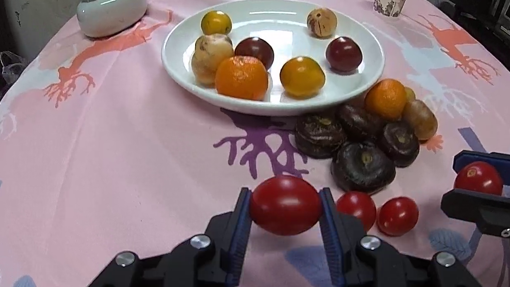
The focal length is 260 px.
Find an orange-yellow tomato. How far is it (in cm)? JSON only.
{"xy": [301, 74], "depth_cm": 22.3}
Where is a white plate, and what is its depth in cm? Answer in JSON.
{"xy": [278, 22], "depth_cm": 35.4}
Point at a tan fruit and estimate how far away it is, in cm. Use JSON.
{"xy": [211, 48], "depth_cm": 21.7}
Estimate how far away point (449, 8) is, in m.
1.13
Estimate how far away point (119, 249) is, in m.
0.14
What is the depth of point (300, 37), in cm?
33.4
